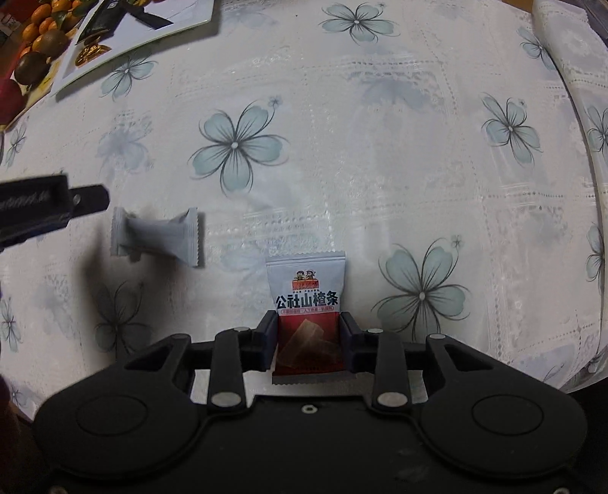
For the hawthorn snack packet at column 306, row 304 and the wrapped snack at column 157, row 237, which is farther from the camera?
The wrapped snack
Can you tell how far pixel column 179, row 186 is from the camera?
Approximately 0.203 m
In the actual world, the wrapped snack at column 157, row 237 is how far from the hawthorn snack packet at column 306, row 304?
Approximately 0.124 m
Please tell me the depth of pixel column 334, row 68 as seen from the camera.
Approximately 0.208 m
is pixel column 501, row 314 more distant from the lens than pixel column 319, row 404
Yes
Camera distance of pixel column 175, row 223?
Approximately 0.189 m
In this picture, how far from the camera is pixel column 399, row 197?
Approximately 0.197 m
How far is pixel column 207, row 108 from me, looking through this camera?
Approximately 0.209 m
